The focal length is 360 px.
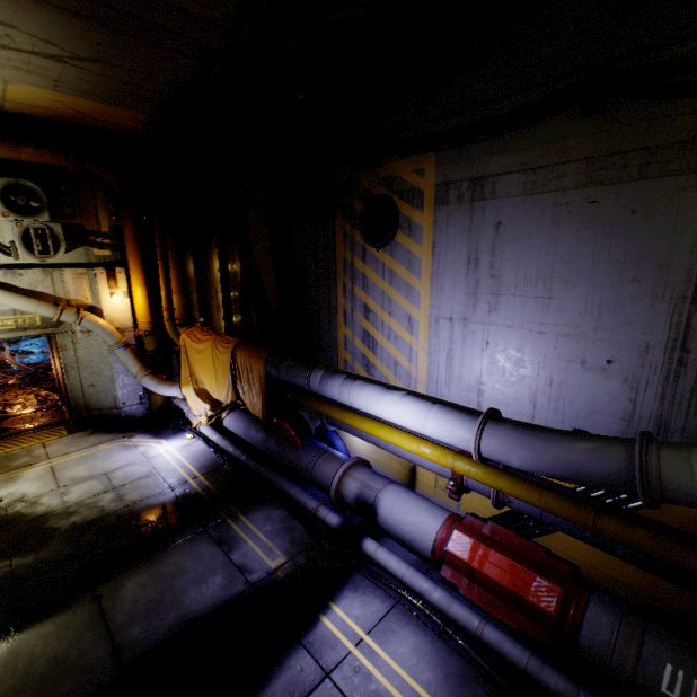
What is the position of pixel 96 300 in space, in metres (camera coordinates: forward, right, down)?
(8.96, -6.26, -1.19)

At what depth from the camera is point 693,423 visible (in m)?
3.61

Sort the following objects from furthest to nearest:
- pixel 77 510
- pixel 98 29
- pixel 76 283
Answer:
1. pixel 76 283
2. pixel 77 510
3. pixel 98 29

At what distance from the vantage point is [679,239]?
136 inches

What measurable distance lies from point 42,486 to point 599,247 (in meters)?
9.85

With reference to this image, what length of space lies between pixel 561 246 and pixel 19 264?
10.7 meters

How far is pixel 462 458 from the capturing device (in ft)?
14.4

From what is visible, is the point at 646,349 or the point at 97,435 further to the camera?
the point at 97,435

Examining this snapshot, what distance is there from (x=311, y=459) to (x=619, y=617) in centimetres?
450

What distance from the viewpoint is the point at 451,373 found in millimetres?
5474

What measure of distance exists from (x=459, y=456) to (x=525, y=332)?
5.84 ft

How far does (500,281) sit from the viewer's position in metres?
4.72

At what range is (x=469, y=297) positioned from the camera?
5.06m

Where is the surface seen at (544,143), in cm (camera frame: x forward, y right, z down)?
(411, 221, -231)

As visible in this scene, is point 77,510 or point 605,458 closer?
point 605,458

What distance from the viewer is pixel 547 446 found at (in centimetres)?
351

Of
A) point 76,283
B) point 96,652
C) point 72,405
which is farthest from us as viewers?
point 72,405

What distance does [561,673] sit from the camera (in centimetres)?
343

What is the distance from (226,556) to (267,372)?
3139 millimetres

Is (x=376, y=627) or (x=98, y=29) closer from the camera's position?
(x=376, y=627)

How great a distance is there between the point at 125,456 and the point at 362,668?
667 centimetres

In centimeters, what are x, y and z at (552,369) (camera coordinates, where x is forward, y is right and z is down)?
(445, 251, 26)

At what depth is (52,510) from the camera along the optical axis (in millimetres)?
6236
